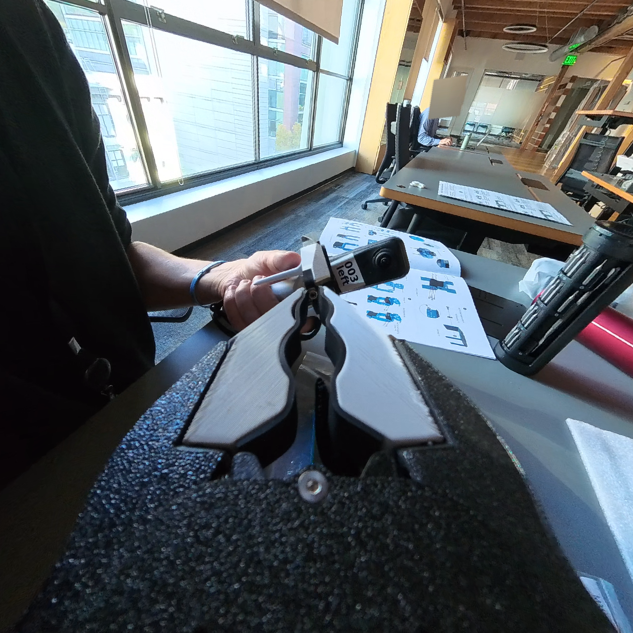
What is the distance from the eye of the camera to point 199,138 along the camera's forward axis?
2028 millimetres

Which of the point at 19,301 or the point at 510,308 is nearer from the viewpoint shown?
the point at 19,301

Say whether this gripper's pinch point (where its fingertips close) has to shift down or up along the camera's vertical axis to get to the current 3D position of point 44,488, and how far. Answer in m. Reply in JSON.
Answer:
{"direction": "down", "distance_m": 0.142}

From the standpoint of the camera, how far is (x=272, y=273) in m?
0.270

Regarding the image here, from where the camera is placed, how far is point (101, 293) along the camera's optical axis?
0.258 meters

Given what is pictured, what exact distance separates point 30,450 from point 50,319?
0.102m

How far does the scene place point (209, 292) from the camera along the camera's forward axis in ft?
1.071

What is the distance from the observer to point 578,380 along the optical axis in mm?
341

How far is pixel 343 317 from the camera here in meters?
0.108

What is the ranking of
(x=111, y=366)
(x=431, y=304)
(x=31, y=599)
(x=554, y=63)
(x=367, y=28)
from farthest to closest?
(x=554, y=63) > (x=367, y=28) > (x=431, y=304) > (x=111, y=366) > (x=31, y=599)

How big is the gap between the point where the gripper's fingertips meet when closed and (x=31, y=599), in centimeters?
24.5

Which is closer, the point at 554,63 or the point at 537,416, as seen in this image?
the point at 537,416

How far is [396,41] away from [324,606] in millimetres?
5130

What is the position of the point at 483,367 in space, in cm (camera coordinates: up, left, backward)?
(-6.6, -21.5, -34.1)

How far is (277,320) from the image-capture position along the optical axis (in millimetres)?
105

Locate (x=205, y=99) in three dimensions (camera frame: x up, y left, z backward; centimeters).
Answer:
(160.4, 81.6, -196.0)

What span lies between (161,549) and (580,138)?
4.880m

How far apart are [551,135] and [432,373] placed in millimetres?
7316

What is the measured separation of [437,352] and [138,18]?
220.7cm

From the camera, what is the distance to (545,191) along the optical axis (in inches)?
50.35

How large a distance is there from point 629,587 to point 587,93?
779.8 centimetres

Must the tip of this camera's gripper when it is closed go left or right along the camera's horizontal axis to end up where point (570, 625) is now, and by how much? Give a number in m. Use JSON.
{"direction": "right", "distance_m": 0.037}

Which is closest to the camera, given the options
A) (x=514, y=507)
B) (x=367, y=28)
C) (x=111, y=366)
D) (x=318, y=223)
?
(x=514, y=507)

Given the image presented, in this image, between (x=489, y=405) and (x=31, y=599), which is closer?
(x=31, y=599)

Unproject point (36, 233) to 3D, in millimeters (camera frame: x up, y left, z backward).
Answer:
(64, 214, -203)

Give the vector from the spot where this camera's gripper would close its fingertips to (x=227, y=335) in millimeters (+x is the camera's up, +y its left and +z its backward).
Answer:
(-39, 111, -183)

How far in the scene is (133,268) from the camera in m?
0.355
